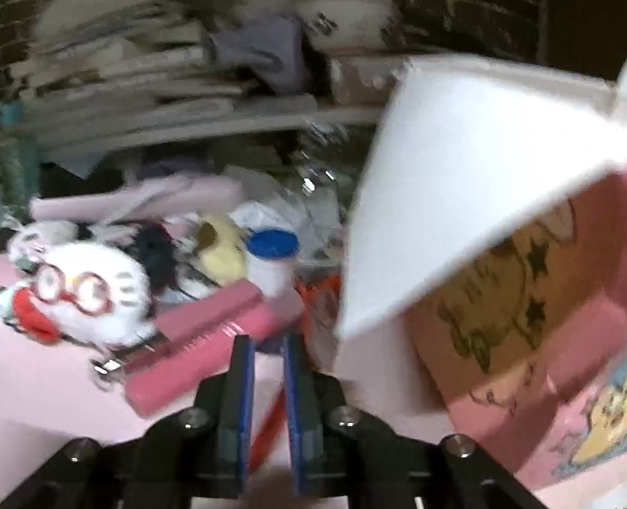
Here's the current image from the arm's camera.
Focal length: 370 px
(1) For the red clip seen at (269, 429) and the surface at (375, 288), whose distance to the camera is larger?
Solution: The red clip seen at (269, 429).
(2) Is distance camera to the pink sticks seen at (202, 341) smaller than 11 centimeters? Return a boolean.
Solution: False
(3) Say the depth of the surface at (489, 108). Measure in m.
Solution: 0.08 meters.
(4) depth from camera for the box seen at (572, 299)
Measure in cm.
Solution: 9 centimeters.
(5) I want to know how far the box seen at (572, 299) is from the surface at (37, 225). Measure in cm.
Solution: 29 centimeters.
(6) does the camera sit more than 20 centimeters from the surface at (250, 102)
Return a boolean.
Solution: True
